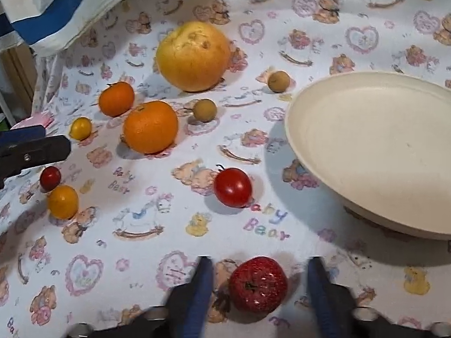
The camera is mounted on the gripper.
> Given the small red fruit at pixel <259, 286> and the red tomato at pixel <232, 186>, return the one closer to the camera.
small red fruit
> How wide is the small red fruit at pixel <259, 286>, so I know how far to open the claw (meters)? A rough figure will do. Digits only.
0.03
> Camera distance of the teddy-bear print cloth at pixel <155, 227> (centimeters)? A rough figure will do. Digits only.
17
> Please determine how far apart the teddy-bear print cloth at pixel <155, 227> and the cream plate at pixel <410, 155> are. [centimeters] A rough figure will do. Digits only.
19
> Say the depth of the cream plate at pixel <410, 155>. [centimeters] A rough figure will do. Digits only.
17
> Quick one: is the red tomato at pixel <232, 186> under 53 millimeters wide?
Yes
